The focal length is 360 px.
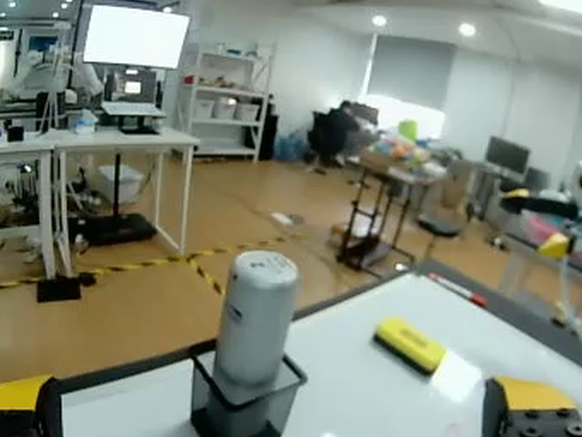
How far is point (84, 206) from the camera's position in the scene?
98.04 inches

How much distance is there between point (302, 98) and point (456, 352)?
5371mm

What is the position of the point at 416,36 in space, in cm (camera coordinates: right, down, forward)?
(191.2, -273.7, 475.6)

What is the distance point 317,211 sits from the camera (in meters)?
3.563

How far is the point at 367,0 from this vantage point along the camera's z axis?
13.312ft

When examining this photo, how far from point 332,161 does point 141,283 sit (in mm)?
4353

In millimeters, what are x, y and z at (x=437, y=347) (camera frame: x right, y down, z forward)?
(211, 183, 468)

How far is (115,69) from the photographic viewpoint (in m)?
1.878

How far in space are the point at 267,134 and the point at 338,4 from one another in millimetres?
2203

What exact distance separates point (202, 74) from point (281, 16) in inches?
59.09

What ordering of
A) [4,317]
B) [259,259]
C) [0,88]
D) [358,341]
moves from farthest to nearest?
[0,88], [4,317], [358,341], [259,259]

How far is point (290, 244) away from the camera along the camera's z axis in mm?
2715

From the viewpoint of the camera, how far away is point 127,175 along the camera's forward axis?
8.965ft

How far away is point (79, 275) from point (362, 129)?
4.586 m

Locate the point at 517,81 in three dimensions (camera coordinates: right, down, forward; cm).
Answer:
(300.9, -181.9, 387.5)

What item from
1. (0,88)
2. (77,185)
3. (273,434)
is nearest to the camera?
(273,434)

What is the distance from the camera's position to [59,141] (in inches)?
56.58

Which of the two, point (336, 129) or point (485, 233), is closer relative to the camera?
point (485, 233)

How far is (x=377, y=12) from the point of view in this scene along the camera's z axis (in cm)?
431.2

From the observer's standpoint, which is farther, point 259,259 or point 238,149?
point 238,149

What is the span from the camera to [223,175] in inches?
161.97

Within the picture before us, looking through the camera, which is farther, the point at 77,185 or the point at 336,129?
the point at 336,129

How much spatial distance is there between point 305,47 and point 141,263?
173.95 inches
